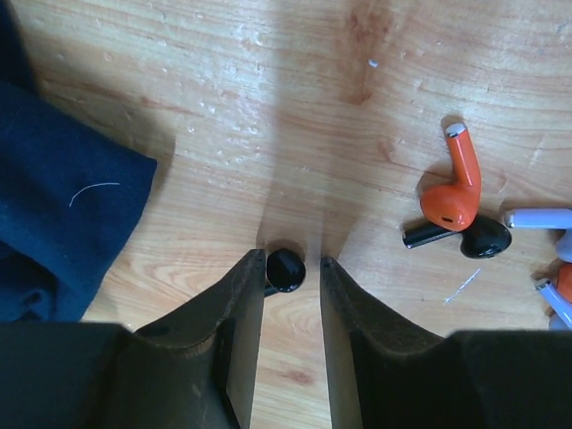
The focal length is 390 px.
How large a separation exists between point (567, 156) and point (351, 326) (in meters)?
0.08

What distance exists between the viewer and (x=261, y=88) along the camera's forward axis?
0.11m

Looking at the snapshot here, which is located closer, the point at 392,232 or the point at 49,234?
the point at 49,234

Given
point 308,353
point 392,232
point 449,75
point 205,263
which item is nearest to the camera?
point 449,75

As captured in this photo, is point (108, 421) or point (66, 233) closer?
point (108, 421)

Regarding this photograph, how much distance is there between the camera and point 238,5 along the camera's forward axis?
0.10 meters

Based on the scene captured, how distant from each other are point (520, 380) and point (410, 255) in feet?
0.37

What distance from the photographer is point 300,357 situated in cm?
19.6

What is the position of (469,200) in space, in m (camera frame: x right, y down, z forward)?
(0.054, -0.004, 0.112)

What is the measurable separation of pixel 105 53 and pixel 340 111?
0.07 meters

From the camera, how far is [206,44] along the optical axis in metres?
0.11

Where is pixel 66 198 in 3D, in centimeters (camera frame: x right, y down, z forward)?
(-6.2, -0.5, 10.9)

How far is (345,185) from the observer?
0.419 feet

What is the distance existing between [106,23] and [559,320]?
181 millimetres

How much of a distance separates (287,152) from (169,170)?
0.145ft

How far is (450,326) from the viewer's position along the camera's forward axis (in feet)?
0.53

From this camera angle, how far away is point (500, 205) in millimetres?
121

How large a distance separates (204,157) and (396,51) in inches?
2.70

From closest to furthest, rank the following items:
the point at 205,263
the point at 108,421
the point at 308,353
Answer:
the point at 108,421, the point at 205,263, the point at 308,353

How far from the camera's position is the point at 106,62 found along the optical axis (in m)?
0.12

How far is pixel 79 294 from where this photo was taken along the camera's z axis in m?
0.13

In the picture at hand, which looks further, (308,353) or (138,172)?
(308,353)

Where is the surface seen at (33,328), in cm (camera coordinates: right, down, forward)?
(-2.3, 1.0, 3.5)
